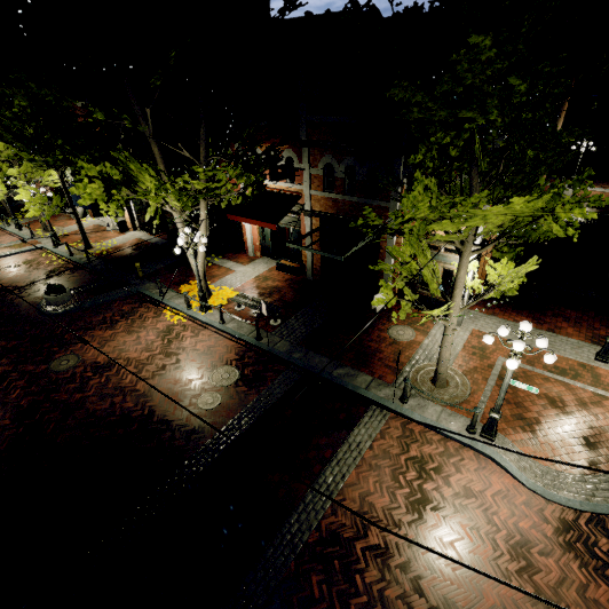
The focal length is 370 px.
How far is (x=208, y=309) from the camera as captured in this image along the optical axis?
51.2ft

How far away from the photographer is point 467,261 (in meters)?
9.34

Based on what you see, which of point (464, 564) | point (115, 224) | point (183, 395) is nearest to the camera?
point (464, 564)

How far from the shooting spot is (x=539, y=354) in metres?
12.5

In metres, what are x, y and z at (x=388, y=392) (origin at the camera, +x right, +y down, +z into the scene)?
(2.60, 2.71, 11.27)

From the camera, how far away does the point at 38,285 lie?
1852 centimetres

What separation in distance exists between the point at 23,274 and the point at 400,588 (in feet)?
73.0

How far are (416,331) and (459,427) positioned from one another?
4511 mm

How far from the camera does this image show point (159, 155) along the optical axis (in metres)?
13.6

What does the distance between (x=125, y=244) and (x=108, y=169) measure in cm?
1087

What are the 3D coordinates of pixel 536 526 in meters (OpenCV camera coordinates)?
(5.08, 4.85, 7.95)

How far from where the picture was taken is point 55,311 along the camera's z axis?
52.5 ft

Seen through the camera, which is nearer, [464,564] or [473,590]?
[464,564]

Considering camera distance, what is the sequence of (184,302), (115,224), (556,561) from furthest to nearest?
(115,224) → (184,302) → (556,561)

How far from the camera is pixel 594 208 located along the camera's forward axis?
24858mm

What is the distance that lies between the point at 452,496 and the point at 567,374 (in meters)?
6.22

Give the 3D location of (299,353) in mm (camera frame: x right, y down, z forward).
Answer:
(-183, 1734, 13030)

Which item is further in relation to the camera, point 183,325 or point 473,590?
point 183,325

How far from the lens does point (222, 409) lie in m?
11.1

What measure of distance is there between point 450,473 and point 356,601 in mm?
3694

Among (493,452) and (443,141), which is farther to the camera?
(493,452)

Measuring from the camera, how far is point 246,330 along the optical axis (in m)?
14.3

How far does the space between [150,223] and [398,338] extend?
688 inches
